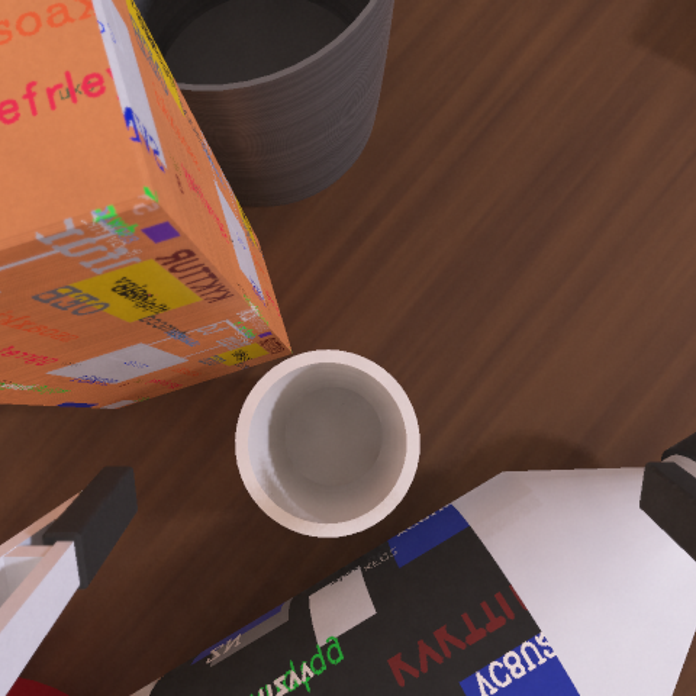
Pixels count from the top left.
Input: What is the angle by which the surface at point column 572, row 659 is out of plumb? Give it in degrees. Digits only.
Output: 88
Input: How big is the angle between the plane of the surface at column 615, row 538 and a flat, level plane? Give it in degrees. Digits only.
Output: 38
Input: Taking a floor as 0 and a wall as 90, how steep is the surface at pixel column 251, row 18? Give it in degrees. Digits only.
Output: 0
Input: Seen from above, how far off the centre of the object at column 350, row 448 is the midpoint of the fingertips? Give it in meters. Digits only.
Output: 0.015
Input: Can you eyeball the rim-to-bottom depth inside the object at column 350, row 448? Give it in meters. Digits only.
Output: 0.049
